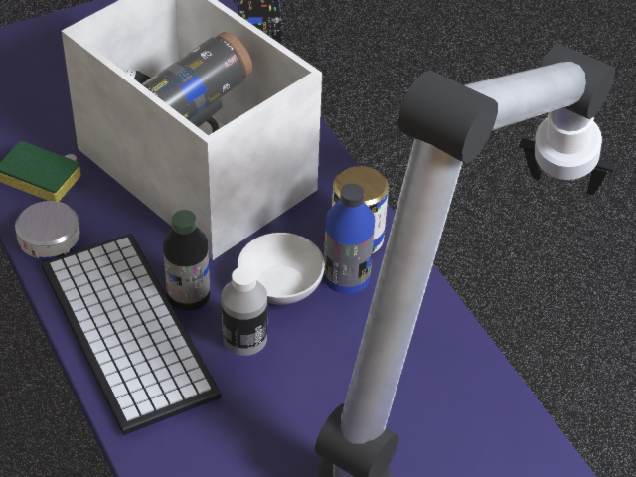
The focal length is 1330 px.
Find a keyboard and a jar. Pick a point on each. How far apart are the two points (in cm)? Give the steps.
Keyboard: at (129, 333), depth ≈ 171.3 cm
Jar: at (202, 75), depth ≈ 176.8 cm
Difference across the image ≈ 35.0 cm
Depth difference = 176.8 - 171.3 = 5.5 cm
Straight-line distance = √(difference across the image² + depth difference²) = √(35.0² + 5.5²) = 35.4 cm
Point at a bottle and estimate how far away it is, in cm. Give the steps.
Location: (349, 241)
Edges: (324, 237), (373, 240)
Span in pixels = √((373 - 324)² + (240 - 237)²) = 49 px
Real span ≈ 6.3 cm
Depth = focal length × real span / span in pixels = 1330 × 6.3 / 49 = 171.0 cm
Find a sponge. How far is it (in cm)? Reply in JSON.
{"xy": [39, 171], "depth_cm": 189.2}
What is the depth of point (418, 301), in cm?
138.1
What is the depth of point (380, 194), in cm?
176.6
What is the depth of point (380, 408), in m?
1.454
